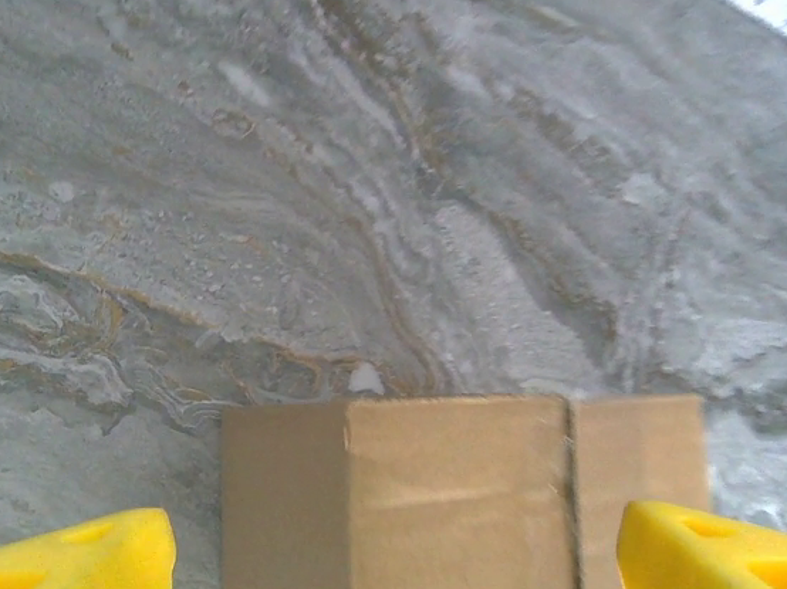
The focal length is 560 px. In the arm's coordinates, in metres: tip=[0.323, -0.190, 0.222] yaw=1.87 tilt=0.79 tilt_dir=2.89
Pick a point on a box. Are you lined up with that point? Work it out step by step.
Box: at (401, 531)
Going straight down, the gripper lands at: (199, 474)
Error right in the image ≈ 0.021 m
Error up in the image ≈ -0.006 m
Image right, in the arm's axes = (cos(yaw), sin(yaw)) = (cos(1.87), sin(1.87)) = (-0.295, 0.956)
Image up, in the arm's axes = (-sin(yaw), cos(yaw)) = (-0.956, -0.295)
Move = error right × image right + error up × image up = 0.021 × (-0.295, 0.956) + (-0.006) × (-0.956, -0.295) = (0.000, 0.022) m
New position = tip + move = (0.323, -0.190) + (0.000, 0.022) = (0.323, -0.168) m
Distance to move = √(0.000² + 0.022²) = 0.022 m
Lined up (within 0.02 m)? 0.022 ≥ 0.02, so no
